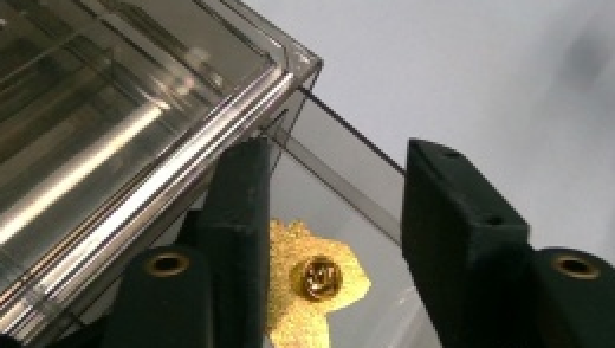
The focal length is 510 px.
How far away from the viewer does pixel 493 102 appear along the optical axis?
11.50 inches

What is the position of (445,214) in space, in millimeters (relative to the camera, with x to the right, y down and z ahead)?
(22, 6, 81)

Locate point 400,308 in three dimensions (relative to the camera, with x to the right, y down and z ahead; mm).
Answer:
(39, 56, 219)

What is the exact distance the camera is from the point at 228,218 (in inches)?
2.87

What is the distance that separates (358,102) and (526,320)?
200mm

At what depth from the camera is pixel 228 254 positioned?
72 mm

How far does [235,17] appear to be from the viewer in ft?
0.42

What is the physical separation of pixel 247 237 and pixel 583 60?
0.33 meters

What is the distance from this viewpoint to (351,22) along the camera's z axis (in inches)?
11.44

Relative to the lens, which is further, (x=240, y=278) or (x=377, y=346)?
(x=377, y=346)

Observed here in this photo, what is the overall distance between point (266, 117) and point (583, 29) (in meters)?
0.32

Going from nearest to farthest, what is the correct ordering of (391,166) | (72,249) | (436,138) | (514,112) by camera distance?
(72,249)
(391,166)
(436,138)
(514,112)

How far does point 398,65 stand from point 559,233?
0.12 metres

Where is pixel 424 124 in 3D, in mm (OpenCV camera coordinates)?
(61, -26, 270)

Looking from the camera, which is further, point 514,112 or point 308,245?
point 514,112

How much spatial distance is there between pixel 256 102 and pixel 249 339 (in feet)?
0.19

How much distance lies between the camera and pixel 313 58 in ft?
0.42

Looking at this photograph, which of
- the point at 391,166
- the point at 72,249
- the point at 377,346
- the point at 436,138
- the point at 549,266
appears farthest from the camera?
the point at 436,138

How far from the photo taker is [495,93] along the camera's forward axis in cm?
29.6

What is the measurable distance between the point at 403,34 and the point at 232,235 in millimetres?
252

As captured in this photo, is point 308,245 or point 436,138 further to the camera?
point 436,138

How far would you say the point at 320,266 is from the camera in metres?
0.14

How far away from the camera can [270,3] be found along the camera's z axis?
280mm
